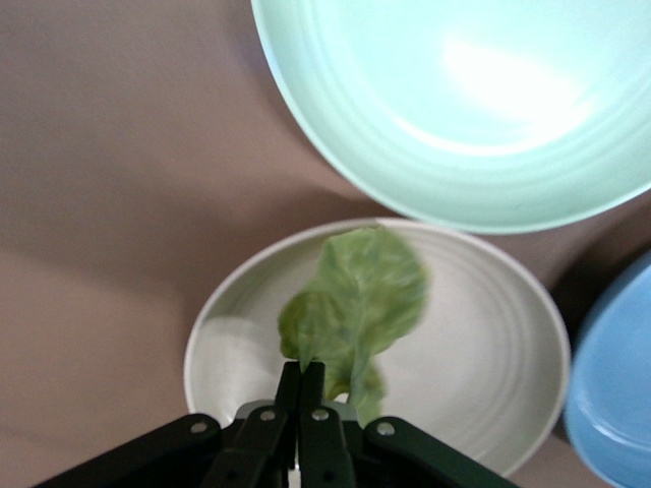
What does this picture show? A black gripper holds a green lettuce leaf over an off-white plate, with a mint green dish and a blue dish nearby.
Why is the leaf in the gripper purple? It isn't purple; the leaf is green.
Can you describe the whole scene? Three round dishes, one off-white, one mint green and one blue, sit on a plain brownish-pink surface. A black gripper reaches in from the bottom and holds a leafy green piece that looks like lettuce above the off-white dish. Bright light reflects off the mint green dish.
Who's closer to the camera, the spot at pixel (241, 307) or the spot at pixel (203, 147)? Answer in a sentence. Looking at the spot at pixel (241, 307) and the spot at pixel (203, 147), the camera sits closer to the spot at pixel (203, 147).
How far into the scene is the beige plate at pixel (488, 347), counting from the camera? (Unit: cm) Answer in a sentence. The beige plate at pixel (488, 347) appears at a camera distance of 21.7 centimeters.
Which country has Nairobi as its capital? Nairobi is the capital of Kenya.
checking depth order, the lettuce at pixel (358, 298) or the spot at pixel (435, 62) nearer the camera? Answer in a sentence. Depth-wise, of the lettuce at pixel (358, 298) and the spot at pixel (435, 62), the nearer is the spot at pixel (435, 62).
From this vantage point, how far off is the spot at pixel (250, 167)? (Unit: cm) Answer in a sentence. The range from the camera to the spot at pixel (250, 167) is 18.4 centimeters.
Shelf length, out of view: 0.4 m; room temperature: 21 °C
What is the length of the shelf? 0.4 m
